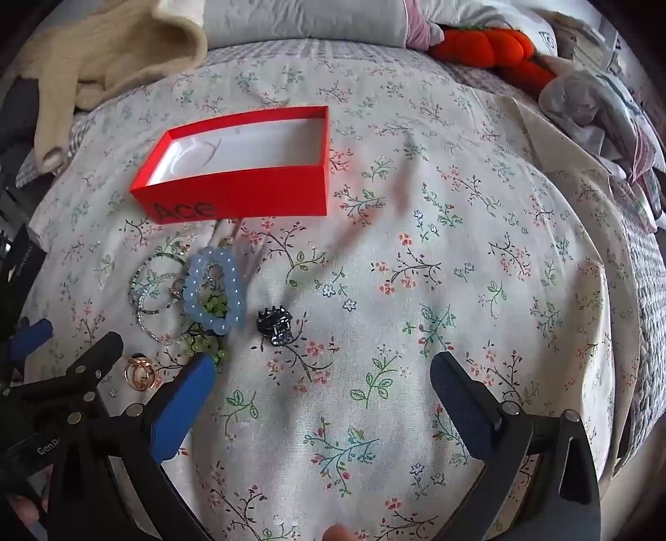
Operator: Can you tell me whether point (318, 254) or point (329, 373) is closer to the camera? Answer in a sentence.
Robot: Point (329, 373) is the nearer one.
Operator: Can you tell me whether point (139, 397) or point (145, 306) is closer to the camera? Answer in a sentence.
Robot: Point (139, 397) is the nearer one.
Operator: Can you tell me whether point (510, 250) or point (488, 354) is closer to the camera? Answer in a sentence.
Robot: Point (488, 354) is the nearer one.
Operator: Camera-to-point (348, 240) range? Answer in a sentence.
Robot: Its depth is about 200 mm.
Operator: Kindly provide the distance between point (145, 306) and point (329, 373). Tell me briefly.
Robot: Straight line: 167 mm.
